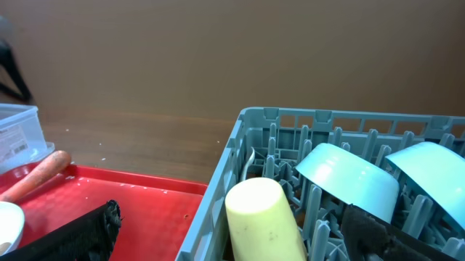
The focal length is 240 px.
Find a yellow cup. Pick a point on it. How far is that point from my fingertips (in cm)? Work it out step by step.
Where the fingertips would meet: pixel (229, 216), depth ≈ 9.5 cm
Yellow cup: pixel (264, 230), depth ≈ 20.5 cm
Ahead = object depth - fingertip depth = 20.5 - 9.5 = 11.0 cm
Right of the fingertips ≈ 3.0 cm
Down from the fingertips ≈ 5.4 cm
Total distance = √(ahead² + right² + down²) = √(11.0² + 3.0² + 5.4²) = 12.6 cm
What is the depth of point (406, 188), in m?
0.288
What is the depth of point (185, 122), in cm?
65.2
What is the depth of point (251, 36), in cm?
56.3
